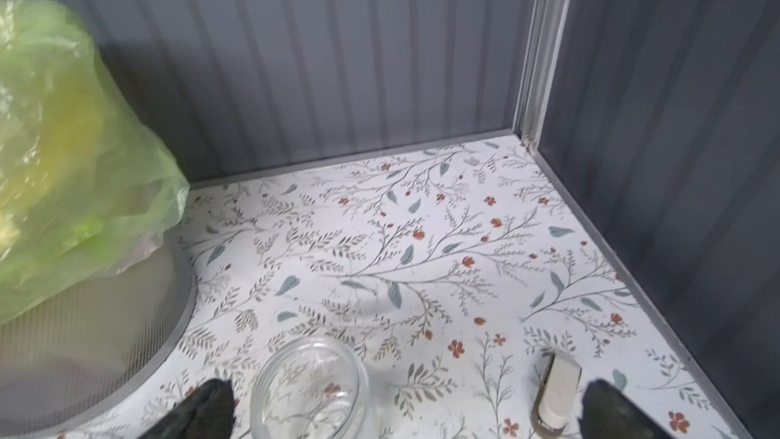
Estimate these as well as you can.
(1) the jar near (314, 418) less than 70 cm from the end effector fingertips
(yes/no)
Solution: yes
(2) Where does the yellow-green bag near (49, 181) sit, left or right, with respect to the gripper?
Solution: Left.
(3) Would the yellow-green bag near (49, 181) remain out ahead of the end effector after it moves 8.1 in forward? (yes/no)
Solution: no
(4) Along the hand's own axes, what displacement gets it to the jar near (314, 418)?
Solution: 9.0 cm left, 22.9 cm down and 14.7 cm forward.
